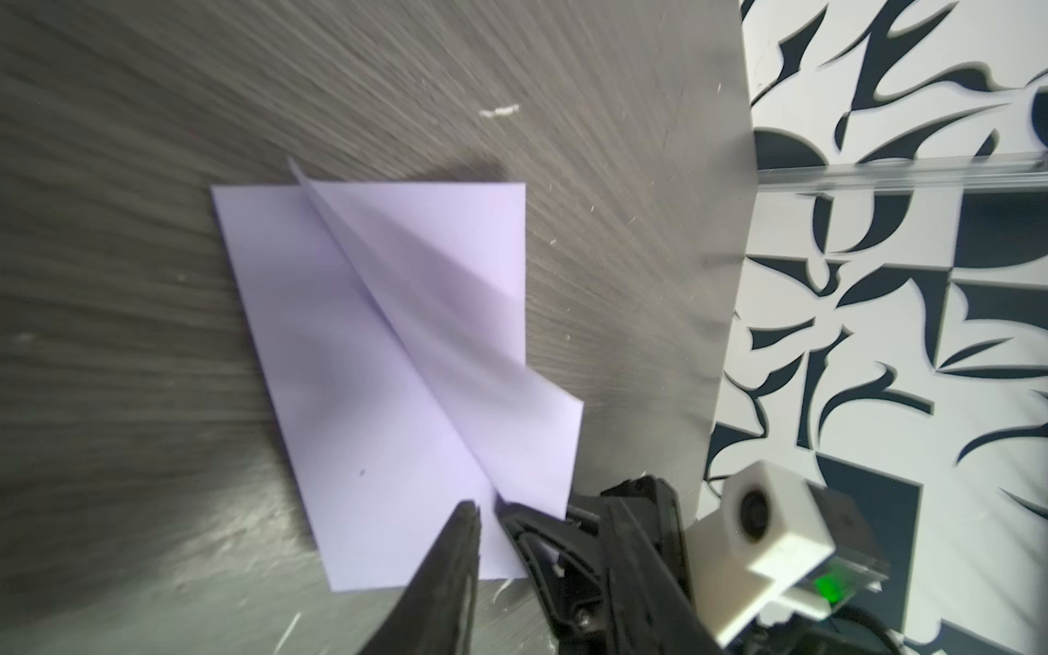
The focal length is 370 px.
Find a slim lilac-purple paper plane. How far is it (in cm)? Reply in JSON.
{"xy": [380, 271], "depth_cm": 11.2}
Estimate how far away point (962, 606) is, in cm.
51.0
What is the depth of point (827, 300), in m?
0.668
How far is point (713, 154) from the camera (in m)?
0.410
